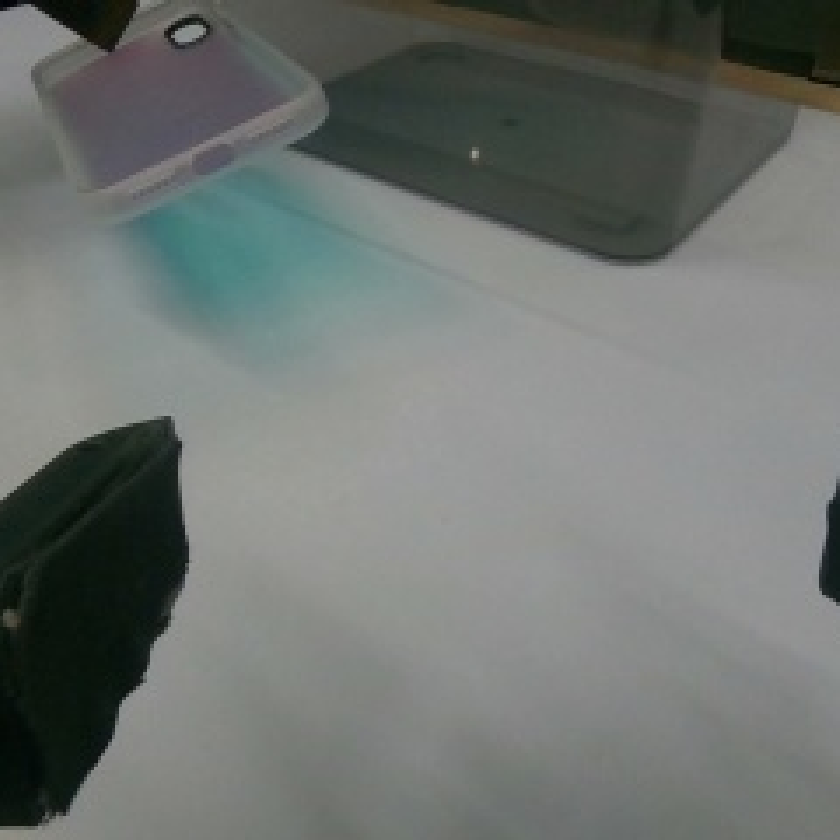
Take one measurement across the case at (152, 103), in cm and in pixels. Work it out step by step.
Actual size ~ 7.6 cm
Opposite edges: (58, 147), (274, 47)
Apparent size = sqrt((274 - 58)**2 + (147 - 47)**2) = 238 px
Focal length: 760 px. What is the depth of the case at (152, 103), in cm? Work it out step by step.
Depth = focal length * actual size / apparent size = 760 * 7.6 / 238 = 24.3 cm
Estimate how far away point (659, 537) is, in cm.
18.9
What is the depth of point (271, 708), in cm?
15.8
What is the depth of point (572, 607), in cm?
17.5
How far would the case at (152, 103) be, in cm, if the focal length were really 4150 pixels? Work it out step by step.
Depth = focal length * actual size / apparent size = 4150 * 7.6 / 238 = 132.5 cm
